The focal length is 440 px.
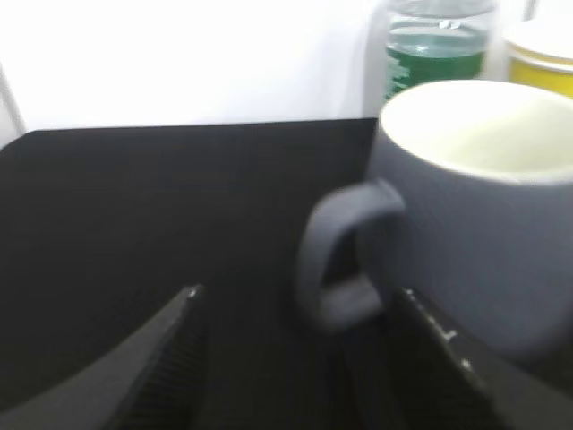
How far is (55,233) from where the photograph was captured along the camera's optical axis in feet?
0.809

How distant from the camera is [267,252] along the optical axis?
22.3 cm

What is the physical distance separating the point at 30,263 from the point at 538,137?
0.245 meters

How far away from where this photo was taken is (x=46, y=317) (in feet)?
0.645

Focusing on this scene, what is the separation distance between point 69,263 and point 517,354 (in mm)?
205

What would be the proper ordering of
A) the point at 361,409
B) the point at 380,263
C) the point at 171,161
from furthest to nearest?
1. the point at 171,161
2. the point at 380,263
3. the point at 361,409

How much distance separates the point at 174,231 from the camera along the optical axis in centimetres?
24.2

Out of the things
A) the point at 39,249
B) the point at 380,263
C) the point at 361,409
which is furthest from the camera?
the point at 39,249

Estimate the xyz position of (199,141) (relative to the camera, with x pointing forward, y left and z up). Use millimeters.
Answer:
(330, 65, 44)

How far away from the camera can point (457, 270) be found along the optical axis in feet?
0.485

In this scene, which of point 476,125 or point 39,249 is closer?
point 476,125

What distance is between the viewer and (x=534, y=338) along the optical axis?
0.156 metres

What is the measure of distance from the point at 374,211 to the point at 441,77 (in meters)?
0.122

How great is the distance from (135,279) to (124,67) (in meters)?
0.190

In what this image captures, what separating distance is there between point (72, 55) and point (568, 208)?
1.084 feet

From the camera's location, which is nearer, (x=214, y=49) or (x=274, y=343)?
(x=274, y=343)

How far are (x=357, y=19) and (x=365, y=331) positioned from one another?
222mm

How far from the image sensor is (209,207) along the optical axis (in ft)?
0.850

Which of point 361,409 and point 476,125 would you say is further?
point 476,125

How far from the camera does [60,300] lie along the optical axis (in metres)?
0.204

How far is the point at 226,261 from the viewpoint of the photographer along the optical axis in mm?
219

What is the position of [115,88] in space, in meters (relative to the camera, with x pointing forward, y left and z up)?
(0.343, 0.132, 0.087)

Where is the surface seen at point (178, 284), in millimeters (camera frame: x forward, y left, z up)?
(209, 51, -40)
